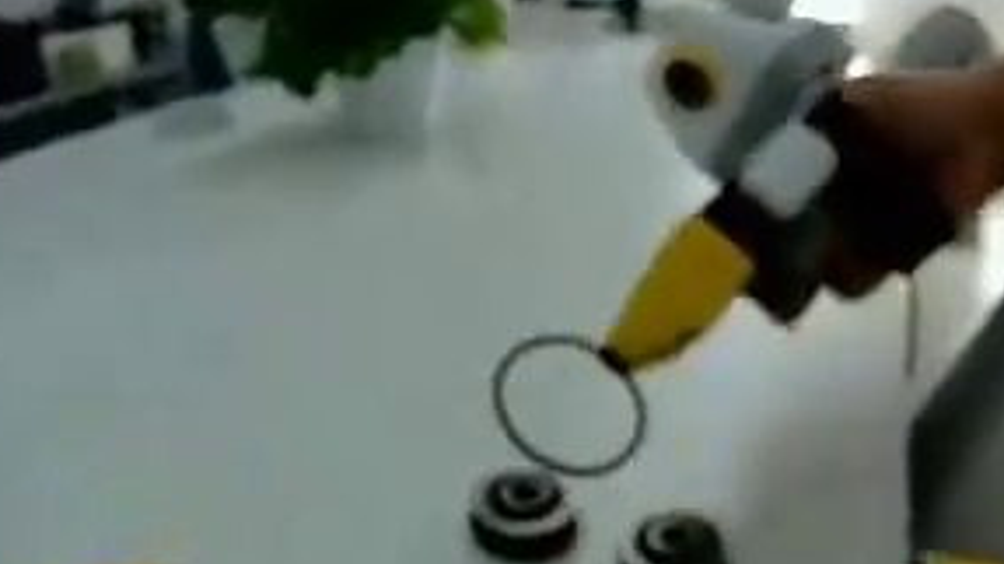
For the small metal wheel seen at (519, 513), the width is 4.1 centimetres.
The image puts the small metal wheel seen at (519, 513) at a depth of 27.6 centimetres.
